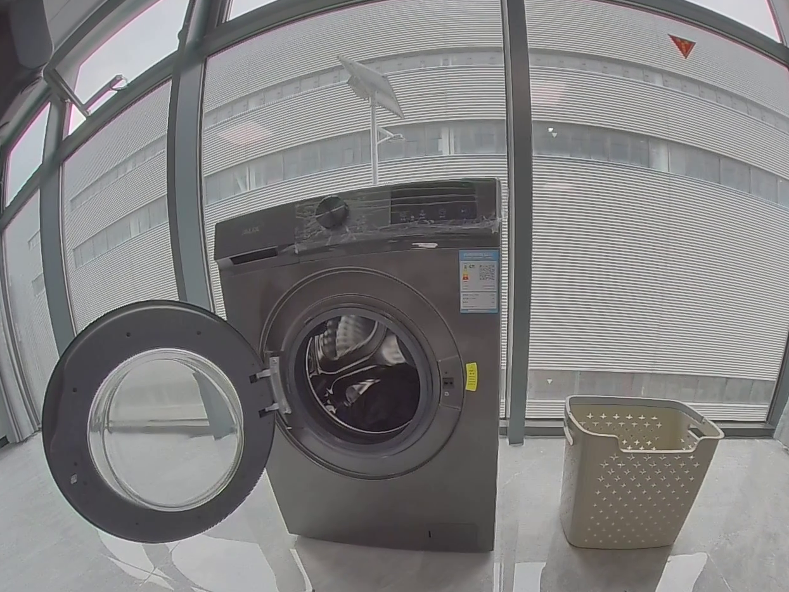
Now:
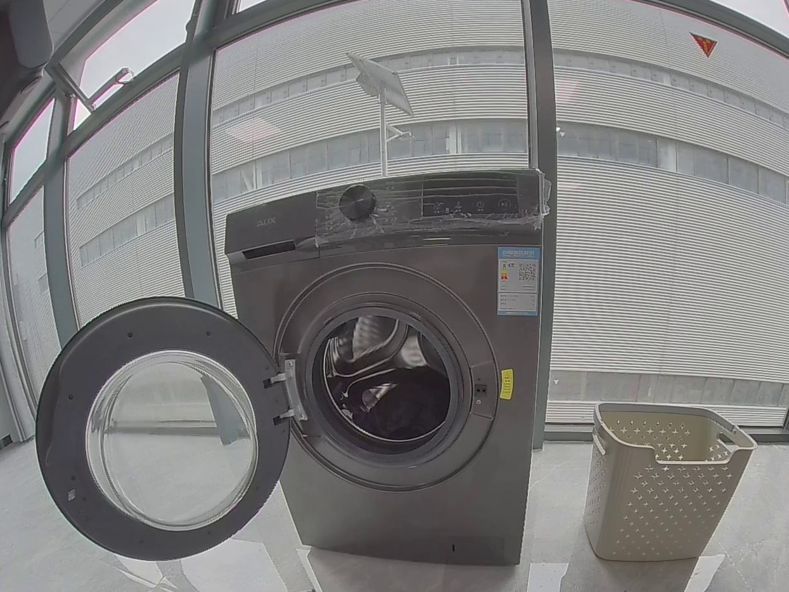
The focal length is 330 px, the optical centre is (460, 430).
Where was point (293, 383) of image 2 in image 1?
[277, 379]
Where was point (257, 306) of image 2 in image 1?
[244, 307]
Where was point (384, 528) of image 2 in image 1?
[364, 516]
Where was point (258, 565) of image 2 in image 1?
[247, 553]
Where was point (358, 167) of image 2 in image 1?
[351, 168]
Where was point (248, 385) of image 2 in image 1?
[236, 381]
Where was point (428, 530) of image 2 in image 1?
[405, 517]
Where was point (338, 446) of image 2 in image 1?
[320, 437]
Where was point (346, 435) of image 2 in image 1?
[327, 427]
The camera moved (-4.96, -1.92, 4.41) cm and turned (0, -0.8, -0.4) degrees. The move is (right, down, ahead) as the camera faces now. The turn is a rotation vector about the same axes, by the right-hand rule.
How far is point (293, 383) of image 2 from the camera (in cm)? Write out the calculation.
Same point in image 1: (277, 379)
Lens distortion: too large to triangulate
Depth by eye ≈ 61.2 cm
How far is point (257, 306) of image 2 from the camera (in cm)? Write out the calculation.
Same point in image 1: (244, 307)
Lens distortion: too large to triangulate
Depth by eye ≈ 54.7 cm
